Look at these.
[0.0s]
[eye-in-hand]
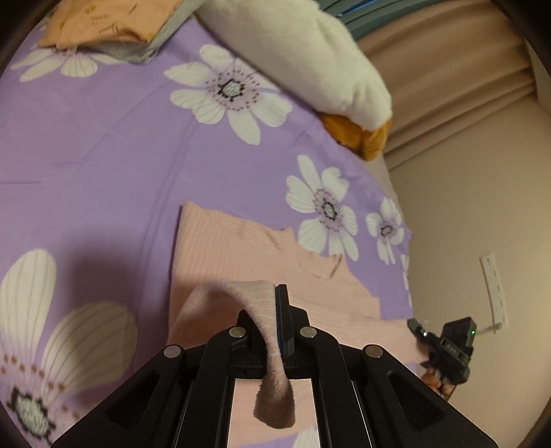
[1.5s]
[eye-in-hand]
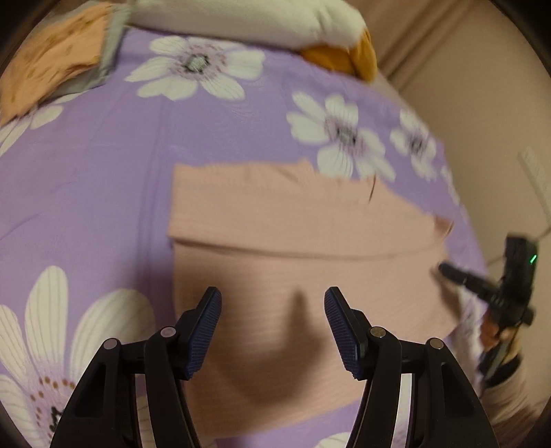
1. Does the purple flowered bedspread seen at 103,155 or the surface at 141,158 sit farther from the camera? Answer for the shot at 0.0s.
The surface at 141,158
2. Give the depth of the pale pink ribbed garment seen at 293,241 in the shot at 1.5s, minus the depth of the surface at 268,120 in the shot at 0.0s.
-17.6 cm
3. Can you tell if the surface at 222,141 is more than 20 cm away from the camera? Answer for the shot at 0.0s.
Yes
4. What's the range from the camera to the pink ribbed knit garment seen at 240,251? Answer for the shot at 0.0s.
Approx. 22.0 cm
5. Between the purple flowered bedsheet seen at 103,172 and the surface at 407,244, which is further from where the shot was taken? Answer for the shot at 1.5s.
The surface at 407,244
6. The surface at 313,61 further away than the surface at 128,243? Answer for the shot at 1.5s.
Yes
